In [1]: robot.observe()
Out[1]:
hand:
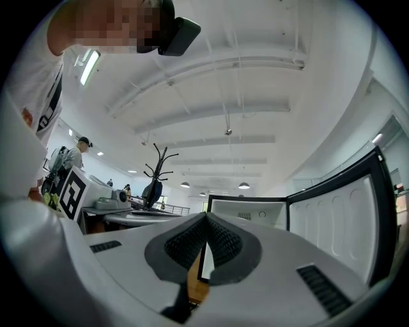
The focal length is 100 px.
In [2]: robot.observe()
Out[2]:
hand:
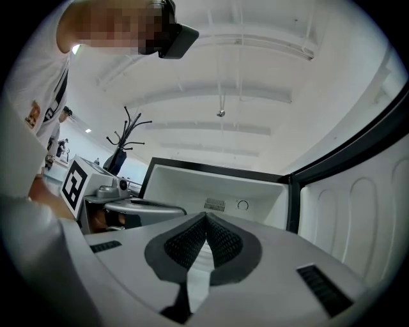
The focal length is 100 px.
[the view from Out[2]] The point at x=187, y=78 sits 2.29 m from the camera.
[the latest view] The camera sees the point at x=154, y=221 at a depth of 0.09 m.
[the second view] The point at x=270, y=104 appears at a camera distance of 2.38 m.
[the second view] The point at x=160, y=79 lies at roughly 2.34 m from the camera.
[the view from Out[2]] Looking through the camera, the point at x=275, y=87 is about 1.90 m away.
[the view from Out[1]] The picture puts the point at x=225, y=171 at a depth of 6.08 m.
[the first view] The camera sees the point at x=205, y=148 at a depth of 4.64 m.
